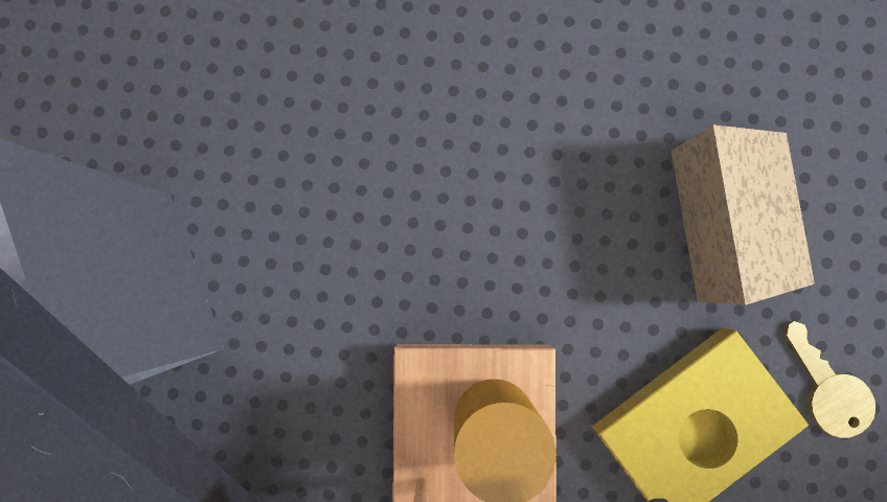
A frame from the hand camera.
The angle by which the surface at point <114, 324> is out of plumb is 0 degrees.
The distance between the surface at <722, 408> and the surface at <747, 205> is 71 mm.
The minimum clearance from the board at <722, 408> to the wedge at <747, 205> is 11 mm.
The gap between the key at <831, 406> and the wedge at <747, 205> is 12 mm.
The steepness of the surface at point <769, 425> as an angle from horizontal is 0 degrees.
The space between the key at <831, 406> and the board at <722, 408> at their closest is 7 mm.
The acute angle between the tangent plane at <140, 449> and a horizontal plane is 90 degrees.
